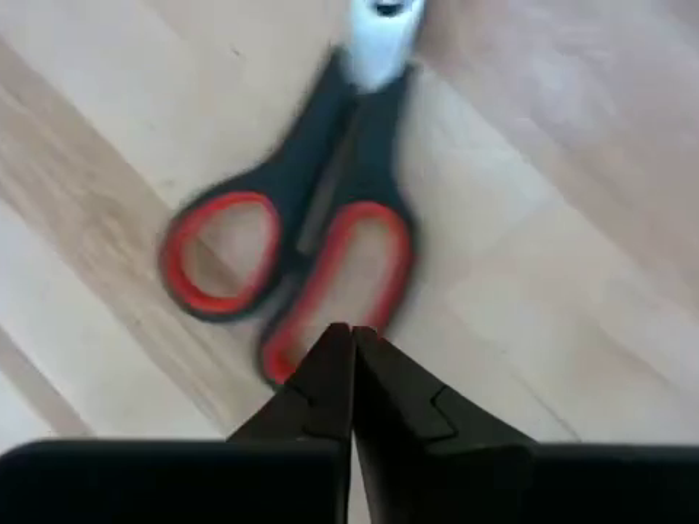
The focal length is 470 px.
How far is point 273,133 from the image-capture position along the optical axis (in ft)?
0.491

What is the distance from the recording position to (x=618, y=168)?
0.430ft

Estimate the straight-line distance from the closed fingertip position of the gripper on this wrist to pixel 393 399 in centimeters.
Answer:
4.0

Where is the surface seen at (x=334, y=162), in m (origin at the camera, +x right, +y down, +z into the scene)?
(-0.005, -0.030, 0.145)

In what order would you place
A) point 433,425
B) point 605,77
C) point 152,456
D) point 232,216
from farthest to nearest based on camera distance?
point 232,216
point 605,77
point 433,425
point 152,456

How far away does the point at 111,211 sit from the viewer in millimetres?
166

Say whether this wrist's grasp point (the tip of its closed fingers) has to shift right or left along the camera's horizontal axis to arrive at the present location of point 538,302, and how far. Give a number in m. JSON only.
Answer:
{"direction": "right", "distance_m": 0.053}

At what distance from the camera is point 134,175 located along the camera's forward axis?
0.162 meters

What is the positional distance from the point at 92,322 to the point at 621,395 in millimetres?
180

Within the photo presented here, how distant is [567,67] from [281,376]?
12.4cm

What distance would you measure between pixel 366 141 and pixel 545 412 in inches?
3.78

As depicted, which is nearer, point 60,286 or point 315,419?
point 315,419

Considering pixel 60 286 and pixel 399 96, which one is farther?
pixel 60 286

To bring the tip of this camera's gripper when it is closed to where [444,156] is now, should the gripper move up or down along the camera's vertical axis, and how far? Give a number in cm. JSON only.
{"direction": "up", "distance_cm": 5.0}

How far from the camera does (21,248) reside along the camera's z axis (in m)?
0.177

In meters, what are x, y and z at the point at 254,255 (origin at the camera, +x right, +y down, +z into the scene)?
(-0.032, -0.002, 0.157)

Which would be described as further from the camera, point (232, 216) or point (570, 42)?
point (232, 216)

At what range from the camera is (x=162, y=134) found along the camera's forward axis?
0.158 m

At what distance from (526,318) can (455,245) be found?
1.15 inches

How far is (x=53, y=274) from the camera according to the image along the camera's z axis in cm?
17.6

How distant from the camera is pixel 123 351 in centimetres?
17.4

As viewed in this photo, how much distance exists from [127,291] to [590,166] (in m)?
0.156

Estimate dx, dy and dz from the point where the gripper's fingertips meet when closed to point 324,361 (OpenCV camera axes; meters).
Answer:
(-0.005, -0.002, -0.027)

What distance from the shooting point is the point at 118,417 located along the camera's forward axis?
17.8 cm

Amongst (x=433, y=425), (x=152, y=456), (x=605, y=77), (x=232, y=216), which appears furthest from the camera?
(x=232, y=216)

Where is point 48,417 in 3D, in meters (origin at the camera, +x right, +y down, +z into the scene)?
(-0.126, 0.065, 0.186)

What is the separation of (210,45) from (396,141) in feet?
0.226
